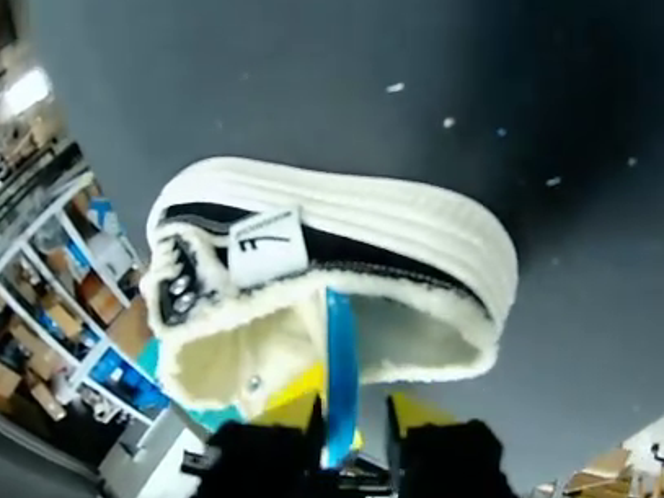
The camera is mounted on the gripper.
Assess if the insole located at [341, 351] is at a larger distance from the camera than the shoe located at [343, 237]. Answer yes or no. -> No.
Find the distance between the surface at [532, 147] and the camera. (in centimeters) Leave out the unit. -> 9.9
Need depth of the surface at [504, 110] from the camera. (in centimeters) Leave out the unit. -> 9.7
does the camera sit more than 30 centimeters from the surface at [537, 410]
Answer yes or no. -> No.
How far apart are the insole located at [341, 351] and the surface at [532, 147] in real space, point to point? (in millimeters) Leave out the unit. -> 96
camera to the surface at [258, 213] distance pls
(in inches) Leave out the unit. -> 6.2
